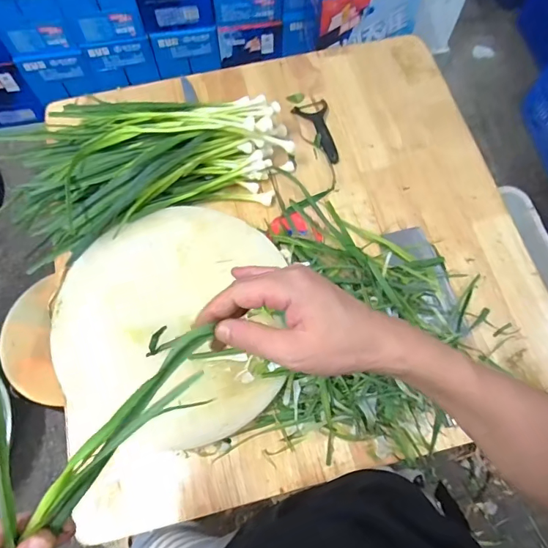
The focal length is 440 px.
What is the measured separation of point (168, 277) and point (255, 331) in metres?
0.402

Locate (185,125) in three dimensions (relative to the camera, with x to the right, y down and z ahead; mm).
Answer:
(-140, -236, 693)

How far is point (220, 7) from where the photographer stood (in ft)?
4.580

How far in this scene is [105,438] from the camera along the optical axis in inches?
11.68

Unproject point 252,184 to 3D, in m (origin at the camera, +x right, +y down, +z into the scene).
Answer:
(-0.038, -0.157, 0.772)

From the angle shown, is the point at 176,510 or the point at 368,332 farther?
the point at 176,510

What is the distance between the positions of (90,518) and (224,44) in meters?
1.453

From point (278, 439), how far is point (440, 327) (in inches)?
11.70

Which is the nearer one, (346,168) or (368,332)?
(368,332)

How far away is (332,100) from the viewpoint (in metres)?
0.844

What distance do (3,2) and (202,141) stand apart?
1028 millimetres

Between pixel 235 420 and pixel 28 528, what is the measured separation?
341 millimetres

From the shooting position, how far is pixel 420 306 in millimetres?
683

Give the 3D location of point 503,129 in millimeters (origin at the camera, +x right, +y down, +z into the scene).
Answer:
(887, -559, 1686)

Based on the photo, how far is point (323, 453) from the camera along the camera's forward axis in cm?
62.4

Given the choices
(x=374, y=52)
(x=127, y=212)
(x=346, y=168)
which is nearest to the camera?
(x=127, y=212)

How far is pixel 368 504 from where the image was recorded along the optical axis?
0.422 meters

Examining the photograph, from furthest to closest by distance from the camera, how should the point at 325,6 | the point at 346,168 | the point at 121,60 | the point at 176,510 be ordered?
the point at 121,60 → the point at 325,6 → the point at 346,168 → the point at 176,510

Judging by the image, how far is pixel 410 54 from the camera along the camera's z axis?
2.914ft

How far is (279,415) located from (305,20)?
1354mm

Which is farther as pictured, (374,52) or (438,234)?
(374,52)

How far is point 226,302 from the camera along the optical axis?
12.47 inches

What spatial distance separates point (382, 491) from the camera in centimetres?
45.6
